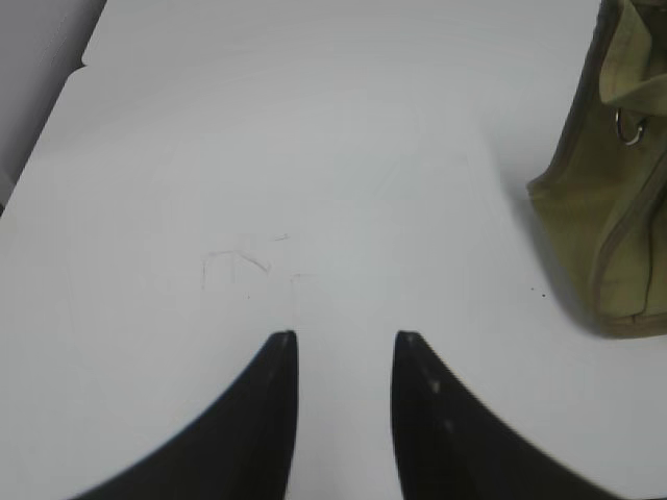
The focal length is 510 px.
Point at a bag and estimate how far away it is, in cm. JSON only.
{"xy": [598, 197], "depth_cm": 36.7}
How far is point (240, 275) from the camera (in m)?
0.395
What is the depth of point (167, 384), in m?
0.337
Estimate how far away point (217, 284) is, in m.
0.390
